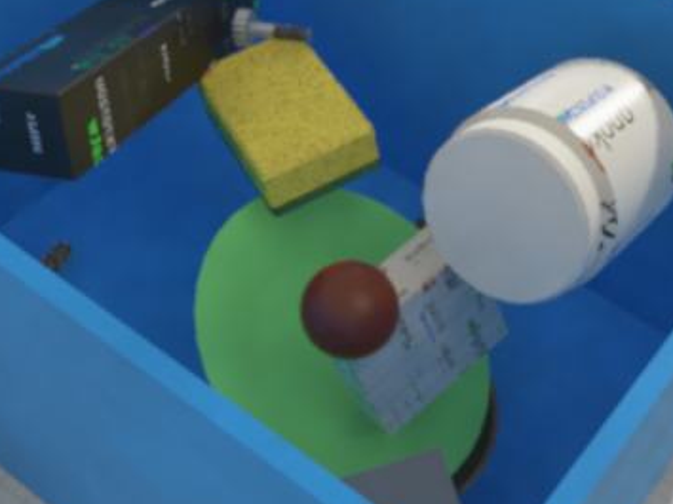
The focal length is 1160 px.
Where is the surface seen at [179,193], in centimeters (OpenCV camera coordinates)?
(-9.6, -3.6, 72.0)

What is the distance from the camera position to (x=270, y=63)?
59.2 cm

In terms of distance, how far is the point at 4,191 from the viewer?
27.00 inches

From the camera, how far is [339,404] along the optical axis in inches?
22.09

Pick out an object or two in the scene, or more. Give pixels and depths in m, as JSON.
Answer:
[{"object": "ball", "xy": [348, 310], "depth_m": 0.464}, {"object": "jar", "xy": [552, 179], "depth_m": 0.442}, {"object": "box", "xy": [109, 69], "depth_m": 0.508}]

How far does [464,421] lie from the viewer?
57.9cm

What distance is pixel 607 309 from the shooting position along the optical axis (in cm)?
67.0

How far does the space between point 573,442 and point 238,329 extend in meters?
0.20

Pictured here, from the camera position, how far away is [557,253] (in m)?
0.45

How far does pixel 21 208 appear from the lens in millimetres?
706

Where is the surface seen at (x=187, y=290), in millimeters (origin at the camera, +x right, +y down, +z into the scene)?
(-85, 22, 674)

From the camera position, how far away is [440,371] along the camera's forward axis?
0.55 m
